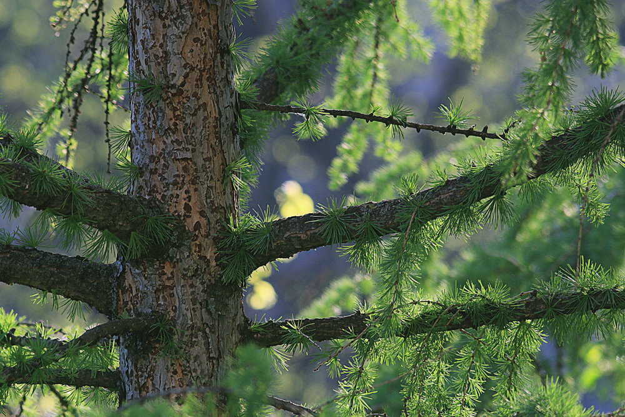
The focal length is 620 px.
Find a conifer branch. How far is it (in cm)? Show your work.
Position in the image: (375, 118)
Opposite edges: (240, 103), (505, 137)
Apparent size = √((505 - 240)² + (137 - 103)²) = 267 px
Actual size ≈ 31.0 cm
Distance from the camera = focal length × actual size / apparent size = 620 × 31.0 / 267 = 72.0 cm
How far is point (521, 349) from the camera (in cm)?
71.9
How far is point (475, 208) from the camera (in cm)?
68.7
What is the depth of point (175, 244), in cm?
71.6
